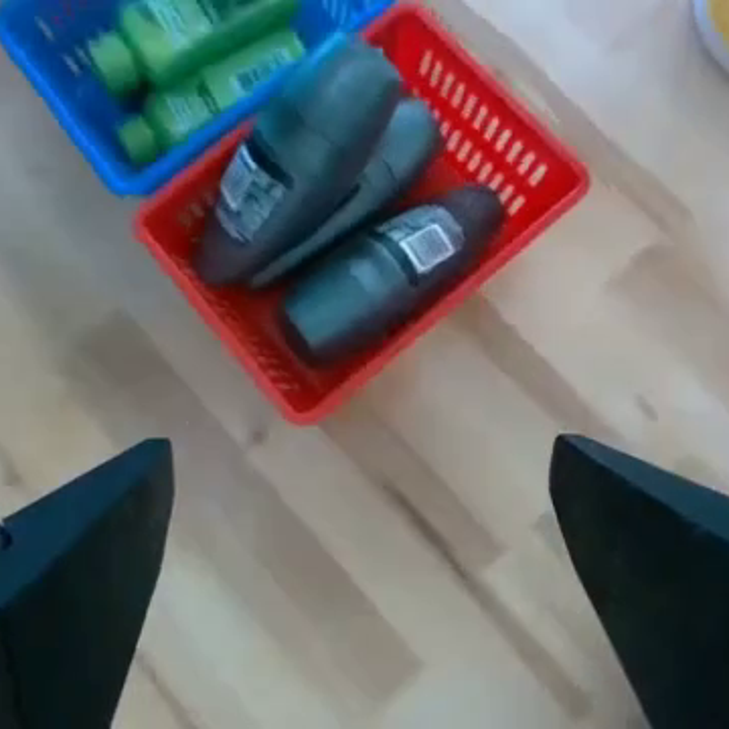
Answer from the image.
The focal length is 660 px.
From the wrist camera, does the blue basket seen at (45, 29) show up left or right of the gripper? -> Left
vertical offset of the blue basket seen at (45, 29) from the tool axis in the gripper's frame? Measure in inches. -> 3.7 inches up
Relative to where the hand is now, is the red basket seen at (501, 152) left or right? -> Right
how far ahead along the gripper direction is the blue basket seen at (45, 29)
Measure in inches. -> 9.6 inches
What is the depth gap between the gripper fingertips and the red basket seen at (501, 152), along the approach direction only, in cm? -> 20.6 centimeters
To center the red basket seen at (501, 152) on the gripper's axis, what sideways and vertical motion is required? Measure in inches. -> 2.8 inches right / 1.6 inches up
